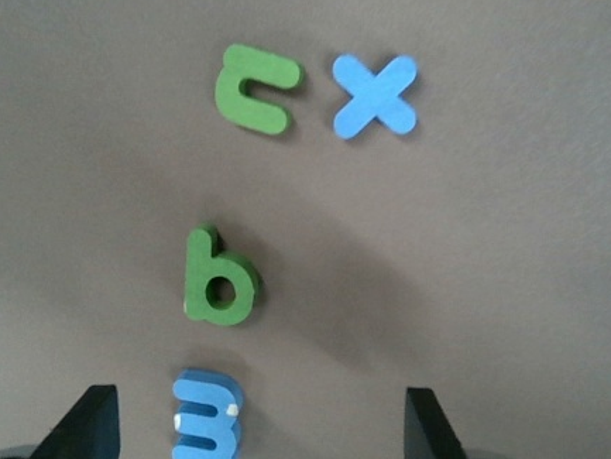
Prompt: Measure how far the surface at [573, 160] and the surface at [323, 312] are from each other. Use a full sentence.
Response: The direct distance between the surface at [573, 160] and the surface at [323, 312] works out to 9.2cm.

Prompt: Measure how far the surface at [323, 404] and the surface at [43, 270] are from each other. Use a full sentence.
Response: The direct distance between the surface at [323, 404] and the surface at [43, 270] works out to 11.3cm.

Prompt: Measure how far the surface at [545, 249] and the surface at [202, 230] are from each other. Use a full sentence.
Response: The direct distance between the surface at [545, 249] and the surface at [202, 230] works out to 10.9cm.

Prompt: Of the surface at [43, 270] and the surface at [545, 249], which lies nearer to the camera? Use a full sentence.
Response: Comparing the surface at [43, 270] and the surface at [545, 249], the smaller distance from the camera belongs to the surface at [545, 249].

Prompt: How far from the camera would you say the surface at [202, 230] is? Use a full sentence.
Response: The range from the camera to the surface at [202, 230] is 17.8cm.

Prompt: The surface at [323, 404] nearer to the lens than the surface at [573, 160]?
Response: No.

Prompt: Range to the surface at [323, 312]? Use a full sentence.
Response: As far as I can tell, the surface at [323, 312] is 18.7cm from the camera.

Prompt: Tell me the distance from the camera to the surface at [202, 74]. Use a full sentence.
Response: The surface at [202, 74] sits 17.3cm from the camera.

